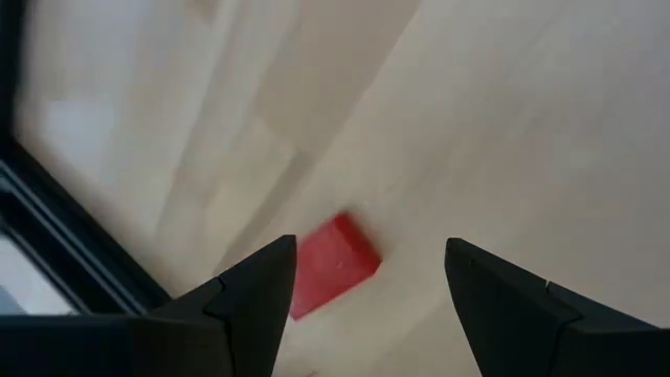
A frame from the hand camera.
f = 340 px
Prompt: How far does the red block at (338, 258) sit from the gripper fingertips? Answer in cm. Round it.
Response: 6 centimeters

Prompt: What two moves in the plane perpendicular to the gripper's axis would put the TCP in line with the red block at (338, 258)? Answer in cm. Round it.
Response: left by 1 centimeter and down by 3 centimeters

